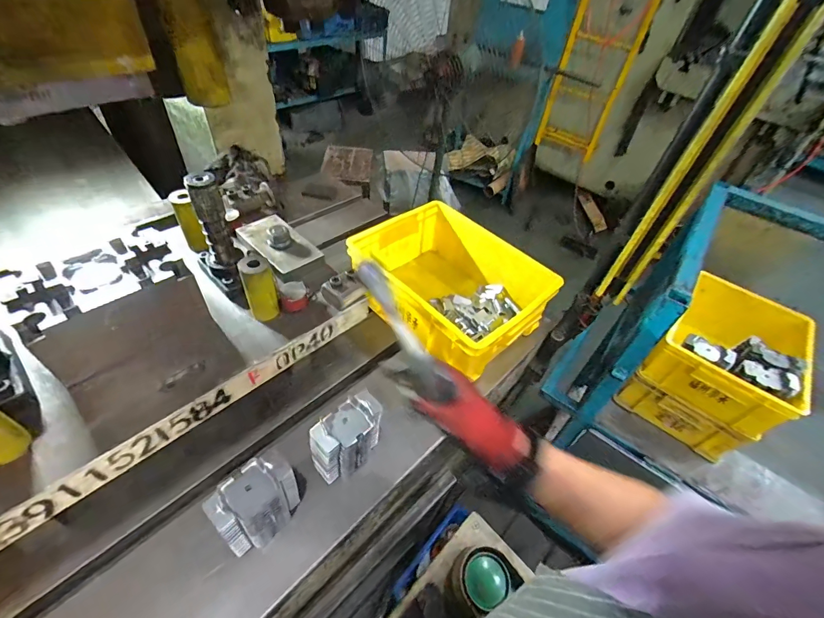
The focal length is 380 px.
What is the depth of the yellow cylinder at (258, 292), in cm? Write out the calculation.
Endpoints: (250, 254), (269, 320)
Actual size ~ 9.8 cm
Apparent size = sqrt((269 - 250)**2 + (320 - 254)**2) = 69 px
Depth = focal length * actual size / apparent size = 380 * 9.8 / 69 = 54.0 cm
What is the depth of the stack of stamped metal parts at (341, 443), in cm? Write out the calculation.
Endpoints: (313, 464), (382, 410)
Actual size ~ 11.9 cm
Apparent size = sqrt((382 - 313)**2 + (464 - 410)**2) = 88 px
Depth = focal length * actual size / apparent size = 380 * 11.9 / 88 = 51.4 cm
